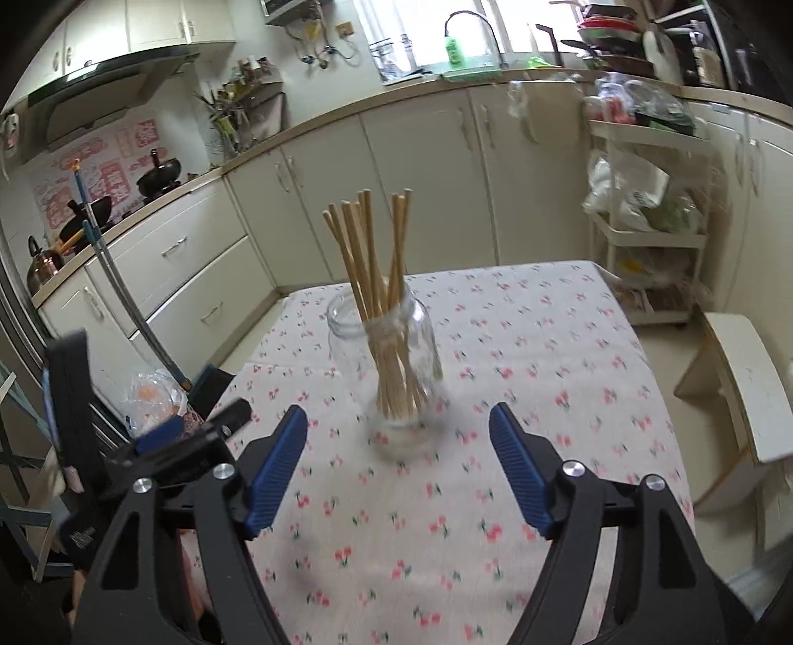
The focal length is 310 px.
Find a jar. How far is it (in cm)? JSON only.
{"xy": [386, 356], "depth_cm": 21.7}
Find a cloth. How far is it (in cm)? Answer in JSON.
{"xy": [375, 551], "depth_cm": 18.0}
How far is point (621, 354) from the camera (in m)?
0.250
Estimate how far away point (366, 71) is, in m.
1.113
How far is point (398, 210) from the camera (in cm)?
20.4
